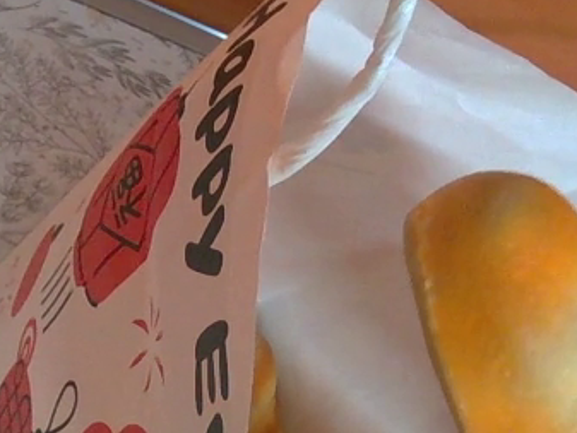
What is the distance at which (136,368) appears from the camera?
0.137 metres

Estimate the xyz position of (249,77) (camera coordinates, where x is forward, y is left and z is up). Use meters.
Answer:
(0.140, 0.008, 0.028)

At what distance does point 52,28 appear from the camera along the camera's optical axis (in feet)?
1.371

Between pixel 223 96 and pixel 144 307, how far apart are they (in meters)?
0.049

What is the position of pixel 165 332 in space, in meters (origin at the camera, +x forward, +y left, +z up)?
(0.131, 0.025, -0.023)

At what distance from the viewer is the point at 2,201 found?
1.168 ft

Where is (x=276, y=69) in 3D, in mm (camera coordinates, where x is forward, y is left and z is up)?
(133, 3, 28)

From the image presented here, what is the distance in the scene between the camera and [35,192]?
0.368 meters

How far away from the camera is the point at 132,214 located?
164mm

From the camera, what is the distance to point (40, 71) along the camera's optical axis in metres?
0.401

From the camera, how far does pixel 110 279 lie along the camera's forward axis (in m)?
0.162

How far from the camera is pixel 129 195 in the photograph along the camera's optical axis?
0.557ft

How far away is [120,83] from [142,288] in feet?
1.014

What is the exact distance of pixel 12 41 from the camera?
0.399 metres

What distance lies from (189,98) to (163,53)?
31.1cm
